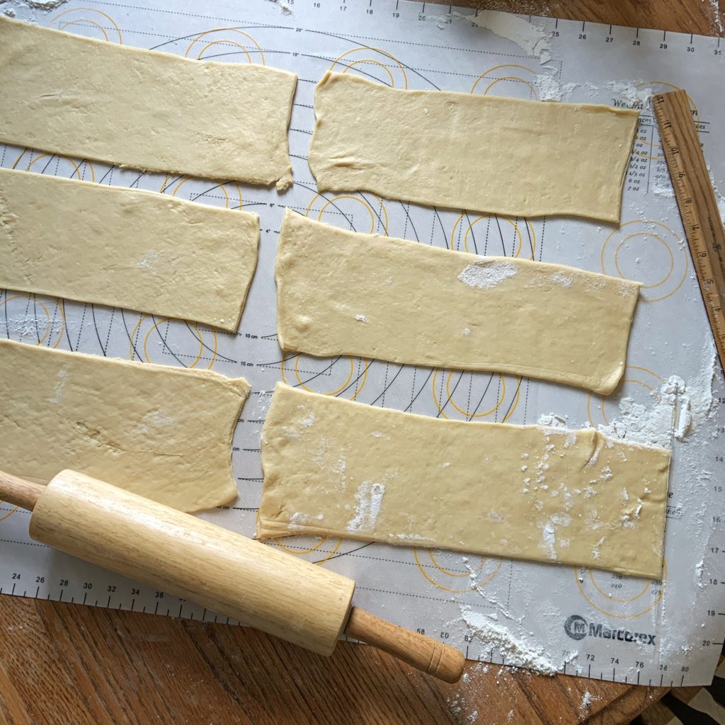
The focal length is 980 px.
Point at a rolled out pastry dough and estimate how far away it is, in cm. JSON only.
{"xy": [462, 484], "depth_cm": 84.3}
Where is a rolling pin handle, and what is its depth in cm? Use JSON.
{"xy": [406, 644], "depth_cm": 77.4}
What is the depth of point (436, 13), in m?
0.923
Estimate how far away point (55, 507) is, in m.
0.758
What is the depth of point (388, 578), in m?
0.838
